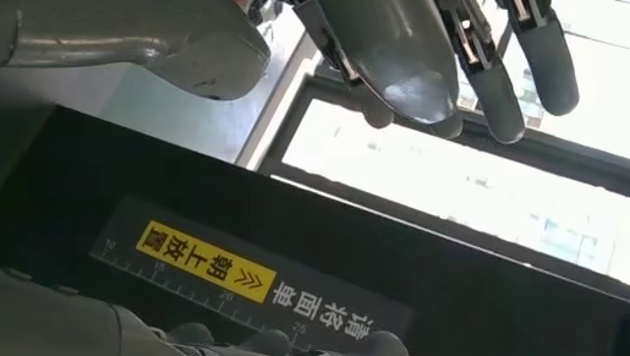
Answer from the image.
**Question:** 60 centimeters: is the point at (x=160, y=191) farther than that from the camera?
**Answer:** no

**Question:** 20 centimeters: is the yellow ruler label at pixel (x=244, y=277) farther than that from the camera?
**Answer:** yes

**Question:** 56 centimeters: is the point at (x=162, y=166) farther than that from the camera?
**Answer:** no

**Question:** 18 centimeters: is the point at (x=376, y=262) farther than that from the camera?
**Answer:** yes

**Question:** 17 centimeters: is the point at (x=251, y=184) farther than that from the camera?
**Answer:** yes

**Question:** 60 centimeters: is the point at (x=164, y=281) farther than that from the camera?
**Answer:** no

